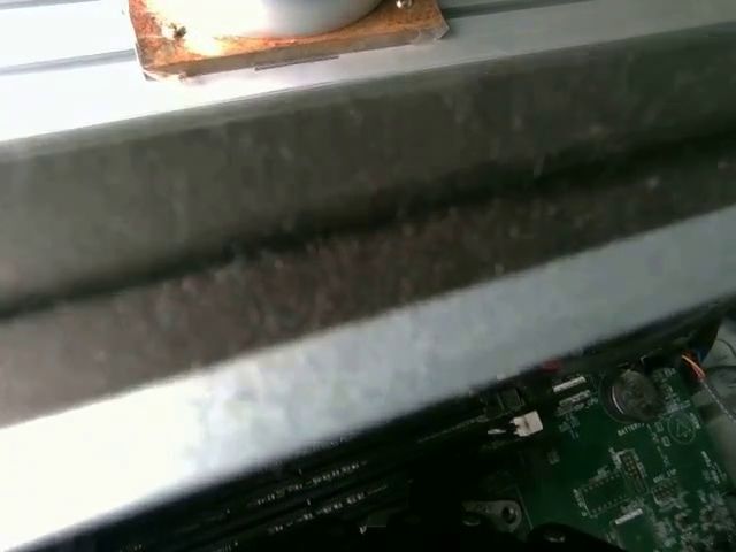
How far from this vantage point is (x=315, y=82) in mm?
232

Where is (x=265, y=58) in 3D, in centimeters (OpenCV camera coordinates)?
(-5.2, -11.2, 22.7)

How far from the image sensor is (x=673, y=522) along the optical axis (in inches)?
6.84

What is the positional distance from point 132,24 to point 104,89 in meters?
0.03

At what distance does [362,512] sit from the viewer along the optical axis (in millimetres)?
155

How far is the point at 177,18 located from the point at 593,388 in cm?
25.6

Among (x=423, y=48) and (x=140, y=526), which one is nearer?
(x=140, y=526)

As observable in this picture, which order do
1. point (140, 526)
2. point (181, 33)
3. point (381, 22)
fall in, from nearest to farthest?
point (140, 526) → point (181, 33) → point (381, 22)

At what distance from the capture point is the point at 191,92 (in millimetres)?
219

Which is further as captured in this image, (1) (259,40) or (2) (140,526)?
(1) (259,40)

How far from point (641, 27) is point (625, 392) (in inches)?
9.37

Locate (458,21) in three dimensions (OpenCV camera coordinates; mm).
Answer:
(51, -150, 259)

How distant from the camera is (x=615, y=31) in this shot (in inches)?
10.92

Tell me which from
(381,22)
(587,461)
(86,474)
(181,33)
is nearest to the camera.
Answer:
(86,474)

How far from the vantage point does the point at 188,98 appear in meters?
0.22

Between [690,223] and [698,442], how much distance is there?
0.21 metres

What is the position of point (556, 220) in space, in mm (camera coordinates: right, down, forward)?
(11, -4, 28)

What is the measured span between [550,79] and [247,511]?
0.16 meters

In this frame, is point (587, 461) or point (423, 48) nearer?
point (587, 461)

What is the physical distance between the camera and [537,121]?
0.03 meters

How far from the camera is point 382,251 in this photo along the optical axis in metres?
0.03

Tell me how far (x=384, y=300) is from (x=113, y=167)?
0.050 feet

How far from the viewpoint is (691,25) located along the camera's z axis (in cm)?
28.7
